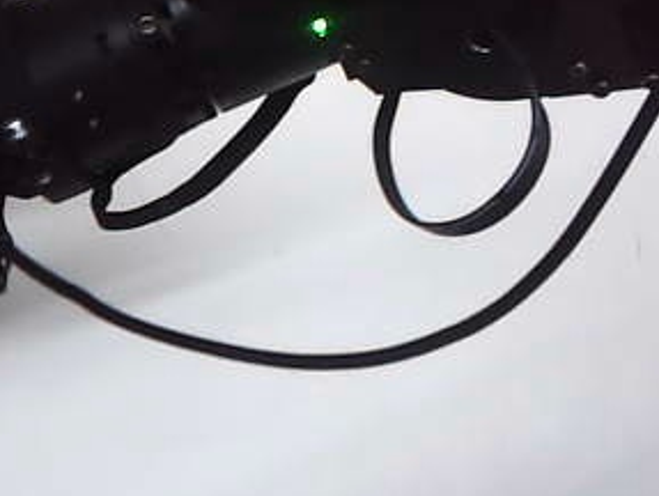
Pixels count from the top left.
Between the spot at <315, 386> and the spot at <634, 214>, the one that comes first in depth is the spot at <315, 386>.
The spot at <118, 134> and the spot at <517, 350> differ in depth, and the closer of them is the spot at <118, 134>.
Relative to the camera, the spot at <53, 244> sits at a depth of 0.428 metres.
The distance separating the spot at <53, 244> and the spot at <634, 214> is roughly 0.319 metres.
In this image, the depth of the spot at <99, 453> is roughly 0.400 metres.
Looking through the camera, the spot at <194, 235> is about 0.460 metres away.
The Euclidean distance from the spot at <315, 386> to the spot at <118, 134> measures 0.208 metres.
